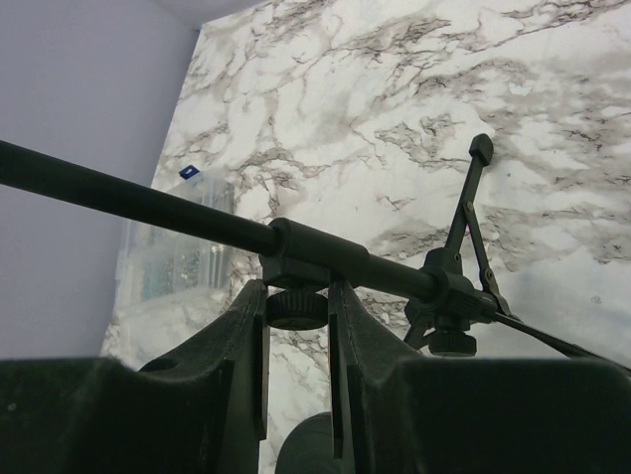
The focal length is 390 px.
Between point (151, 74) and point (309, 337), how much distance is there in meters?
0.510

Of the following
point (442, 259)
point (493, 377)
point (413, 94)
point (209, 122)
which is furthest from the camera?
point (209, 122)

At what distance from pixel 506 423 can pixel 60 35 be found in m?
0.677

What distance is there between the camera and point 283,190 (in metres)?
0.391

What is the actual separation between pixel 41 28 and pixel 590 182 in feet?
2.103

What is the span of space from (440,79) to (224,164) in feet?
0.899

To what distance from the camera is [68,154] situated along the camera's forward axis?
555 millimetres

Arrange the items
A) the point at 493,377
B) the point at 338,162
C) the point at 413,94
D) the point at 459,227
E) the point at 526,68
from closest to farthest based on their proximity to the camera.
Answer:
1. the point at 493,377
2. the point at 459,227
3. the point at 526,68
4. the point at 413,94
5. the point at 338,162

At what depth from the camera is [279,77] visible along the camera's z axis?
43.6 cm

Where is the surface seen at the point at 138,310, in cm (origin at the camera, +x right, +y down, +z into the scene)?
(-21.2, 8.8, 46.6)

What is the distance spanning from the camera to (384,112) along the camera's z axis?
32.6cm

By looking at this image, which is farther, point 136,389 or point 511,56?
point 511,56

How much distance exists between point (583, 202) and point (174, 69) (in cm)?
62.0

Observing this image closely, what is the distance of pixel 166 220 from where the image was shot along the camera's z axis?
0.112m

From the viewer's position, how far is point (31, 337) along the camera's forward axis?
565 millimetres

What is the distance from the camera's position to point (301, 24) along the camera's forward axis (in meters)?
0.430

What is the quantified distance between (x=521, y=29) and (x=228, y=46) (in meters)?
0.393

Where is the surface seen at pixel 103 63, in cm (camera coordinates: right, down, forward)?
(-30.8, -25.3, 56.5)

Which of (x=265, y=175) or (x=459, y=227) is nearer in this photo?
(x=459, y=227)

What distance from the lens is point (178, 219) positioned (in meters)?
0.113

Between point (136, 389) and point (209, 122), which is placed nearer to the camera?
point (136, 389)

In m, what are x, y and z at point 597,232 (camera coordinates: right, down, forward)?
(0.154, -0.003, 0.209)

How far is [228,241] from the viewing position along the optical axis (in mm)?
124
